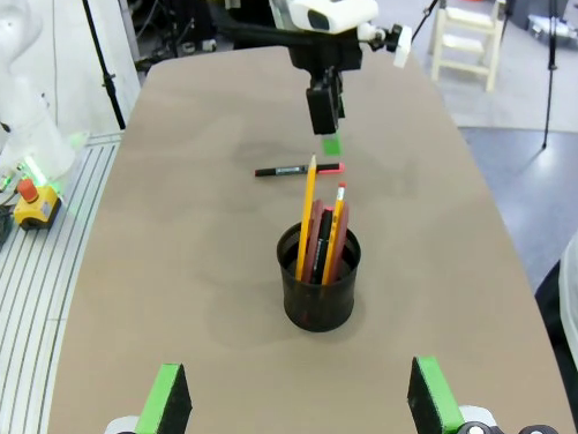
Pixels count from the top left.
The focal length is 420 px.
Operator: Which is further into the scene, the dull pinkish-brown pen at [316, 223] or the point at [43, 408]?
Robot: The point at [43, 408].
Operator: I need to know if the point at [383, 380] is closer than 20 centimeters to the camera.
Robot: No.
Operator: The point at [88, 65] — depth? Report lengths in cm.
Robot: Around 178.9 centimeters.
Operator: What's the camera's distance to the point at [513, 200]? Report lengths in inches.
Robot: Around 74.4 inches.
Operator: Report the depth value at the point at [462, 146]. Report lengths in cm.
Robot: Around 66.3 centimeters.
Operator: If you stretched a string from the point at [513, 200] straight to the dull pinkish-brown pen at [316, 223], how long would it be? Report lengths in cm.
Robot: Around 183.6 centimeters.
